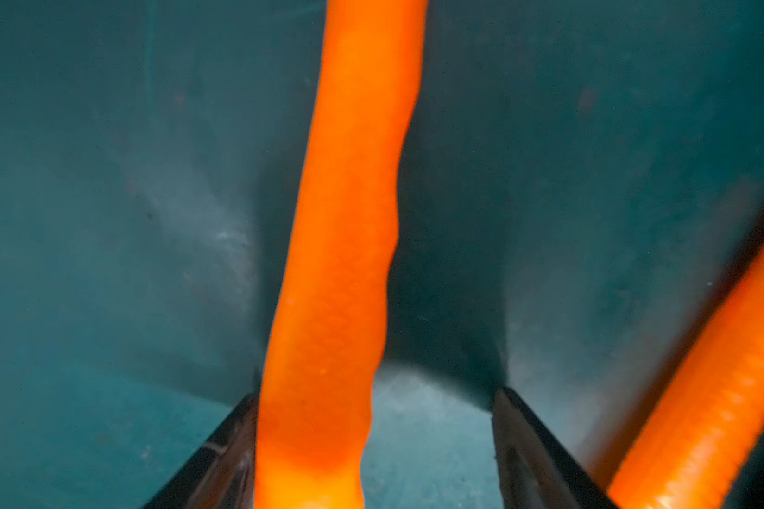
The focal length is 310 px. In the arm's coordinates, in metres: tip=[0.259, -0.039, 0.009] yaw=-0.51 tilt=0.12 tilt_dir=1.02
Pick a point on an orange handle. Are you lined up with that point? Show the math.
Orange handle: at (693, 445)
Going straight down, the gripper lands at: (367, 419)
Gap right in the picture ≈ 0.088 m
Gap up in the picture ≈ 0.002 m
Picture right, in the arm's axes = (cos(yaw), sin(yaw)) = (cos(-0.51), sin(-0.51)) = (0.873, -0.488)
Picture up, in the arm's axes = (-sin(yaw), cos(yaw)) = (0.488, 0.873)
Move = gap right × picture right + gap up × picture up = 0.088 × (0.873, -0.488) + 0.002 × (0.488, 0.873) = (0.078, -0.041) m
New position = tip + move = (0.259, -0.039) + (0.078, -0.041) = (0.337, -0.080) m
Length of the move = √(0.078² + (-0.041)²) = 0.088 m
Lined up (within 0.02 m)? 0.088 ≥ 0.02, so no
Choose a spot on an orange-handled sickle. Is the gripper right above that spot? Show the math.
Orange-handled sickle: at (329, 328)
Going straight down, the gripper lands at: (367, 419)
Gap right in the picture ≈ -0.008 m
Gap up in the picture ≈ 0.043 m
Picture right, in the arm's axes = (cos(yaw), sin(yaw)) = (cos(-0.51), sin(-0.51)) = (0.873, -0.488)
Picture up, in the arm's axes = (-sin(yaw), cos(yaw)) = (0.488, 0.873)
Move = gap right × picture right + gap up × picture up = -0.008 × (0.873, -0.488) + 0.043 × (0.488, 0.873) = (0.014, 0.041) m
New position = tip + move = (0.259, -0.039) + (0.014, 0.041) = (0.273, 0.002) m
Length of the move = √(0.014² + 0.041²) = 0.043 m
Lined up (within 0.02 m)? 0.043 ≥ 0.02, so no
